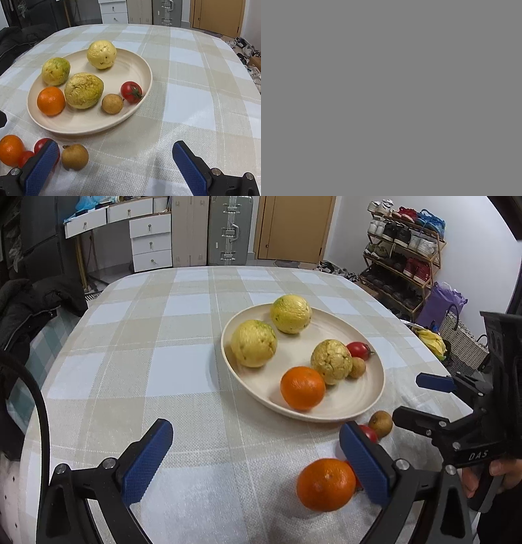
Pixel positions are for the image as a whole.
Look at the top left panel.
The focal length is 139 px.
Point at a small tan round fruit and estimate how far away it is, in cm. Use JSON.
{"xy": [112, 103], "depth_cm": 17.3}
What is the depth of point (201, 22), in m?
2.337
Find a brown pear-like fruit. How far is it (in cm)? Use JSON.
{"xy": [74, 156], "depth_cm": 13.0}
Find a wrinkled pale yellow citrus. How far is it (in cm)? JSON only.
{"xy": [83, 90], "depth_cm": 16.9}
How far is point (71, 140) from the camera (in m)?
0.170
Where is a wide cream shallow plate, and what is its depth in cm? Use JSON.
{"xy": [138, 65], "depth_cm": 23.9}
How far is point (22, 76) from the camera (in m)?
0.303
